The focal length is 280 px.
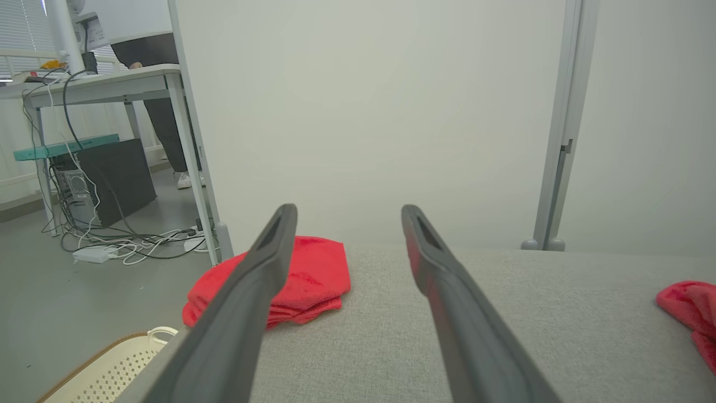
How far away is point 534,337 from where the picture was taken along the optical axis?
0.915ft

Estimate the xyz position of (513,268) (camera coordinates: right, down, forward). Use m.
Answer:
(0.230, 0.108, 0.406)

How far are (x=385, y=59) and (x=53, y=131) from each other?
2.597 metres

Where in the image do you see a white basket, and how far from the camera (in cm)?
(107, 369), 56.2 cm

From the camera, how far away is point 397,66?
0.659m

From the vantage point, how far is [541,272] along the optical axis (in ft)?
1.280

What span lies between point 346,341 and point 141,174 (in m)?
2.148

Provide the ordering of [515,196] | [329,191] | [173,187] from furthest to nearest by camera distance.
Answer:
1. [173,187]
2. [329,191]
3. [515,196]

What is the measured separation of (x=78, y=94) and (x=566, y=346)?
5.627ft

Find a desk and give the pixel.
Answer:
(101, 84)

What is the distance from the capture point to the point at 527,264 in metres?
0.415

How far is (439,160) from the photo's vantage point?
70.9 cm

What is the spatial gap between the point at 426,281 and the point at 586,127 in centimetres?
76.4

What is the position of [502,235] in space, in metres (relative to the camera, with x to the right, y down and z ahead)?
(0.387, 0.109, 0.736)

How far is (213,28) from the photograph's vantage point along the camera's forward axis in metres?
0.727

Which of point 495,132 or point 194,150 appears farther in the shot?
point 194,150

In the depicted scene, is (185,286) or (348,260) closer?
(348,260)

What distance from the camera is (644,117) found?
58.7cm

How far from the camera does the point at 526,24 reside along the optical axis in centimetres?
57.6
